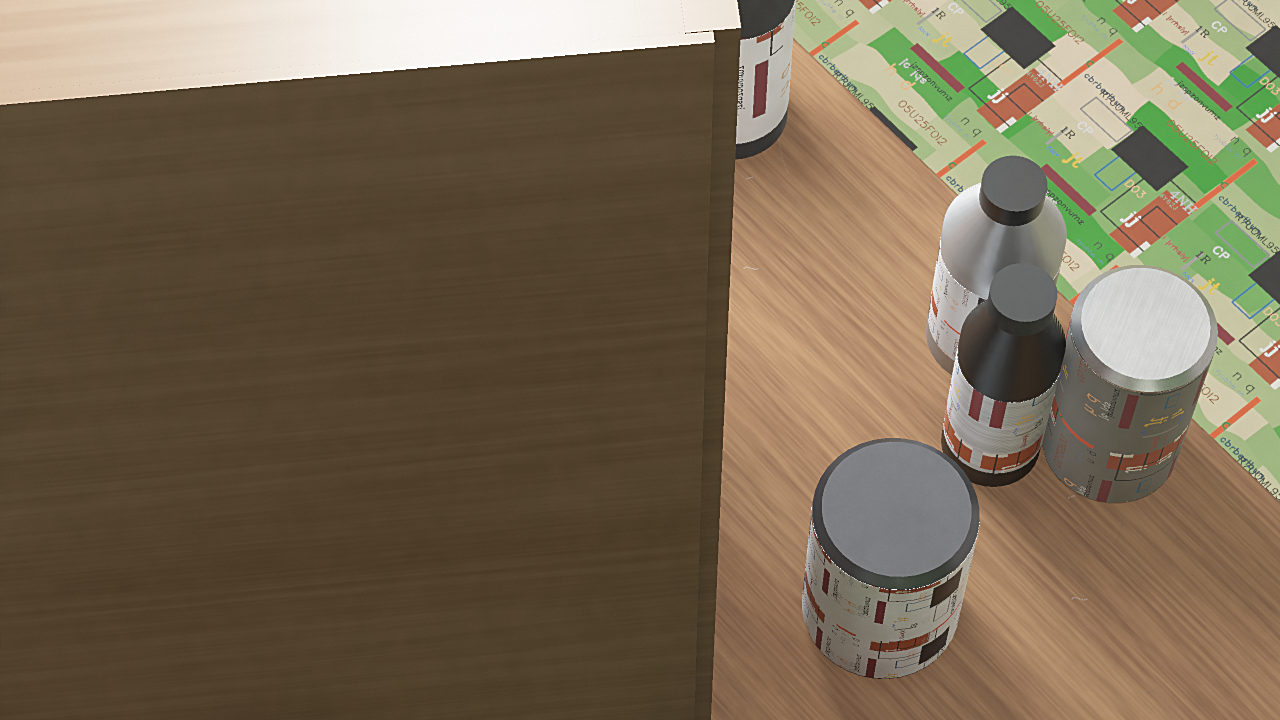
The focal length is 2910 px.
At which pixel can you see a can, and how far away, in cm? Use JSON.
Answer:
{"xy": [888, 557], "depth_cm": 126.9}

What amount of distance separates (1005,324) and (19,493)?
0.498m

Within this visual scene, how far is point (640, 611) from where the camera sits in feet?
3.589

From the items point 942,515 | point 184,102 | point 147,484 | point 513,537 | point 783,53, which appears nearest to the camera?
point 184,102

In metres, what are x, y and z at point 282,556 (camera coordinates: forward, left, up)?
(1.020, 0.125, -0.069)

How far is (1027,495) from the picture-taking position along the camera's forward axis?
1.405 metres

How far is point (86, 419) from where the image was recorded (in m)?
0.919

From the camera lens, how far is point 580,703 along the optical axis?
3.832ft

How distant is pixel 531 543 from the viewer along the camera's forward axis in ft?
3.386

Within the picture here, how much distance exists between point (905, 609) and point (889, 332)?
0.205 meters

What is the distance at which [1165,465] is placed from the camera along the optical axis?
1378 millimetres

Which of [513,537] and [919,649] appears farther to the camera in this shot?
[919,649]

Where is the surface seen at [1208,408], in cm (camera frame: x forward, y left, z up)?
(244.8, -47.8, -4.1)

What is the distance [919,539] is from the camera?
4.176ft

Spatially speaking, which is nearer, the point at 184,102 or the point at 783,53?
the point at 184,102

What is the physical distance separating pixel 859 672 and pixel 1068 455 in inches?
5.69

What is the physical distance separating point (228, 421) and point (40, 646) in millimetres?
184

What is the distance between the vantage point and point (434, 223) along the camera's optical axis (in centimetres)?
83.7
